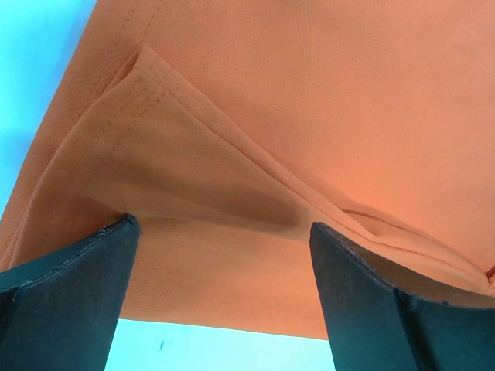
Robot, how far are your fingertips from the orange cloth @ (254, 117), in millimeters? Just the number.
50
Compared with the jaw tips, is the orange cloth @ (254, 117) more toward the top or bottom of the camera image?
top
